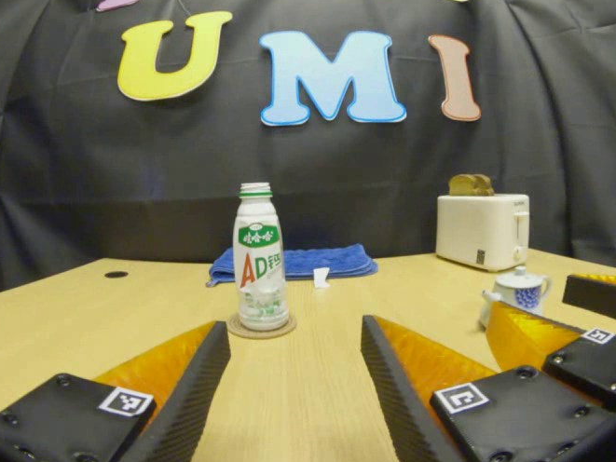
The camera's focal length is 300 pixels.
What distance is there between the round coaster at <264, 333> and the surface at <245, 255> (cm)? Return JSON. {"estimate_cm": 12.7}
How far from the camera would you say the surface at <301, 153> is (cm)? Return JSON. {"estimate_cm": 69.2}
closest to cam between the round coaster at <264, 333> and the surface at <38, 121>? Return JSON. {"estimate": "round coaster at <264, 333>"}
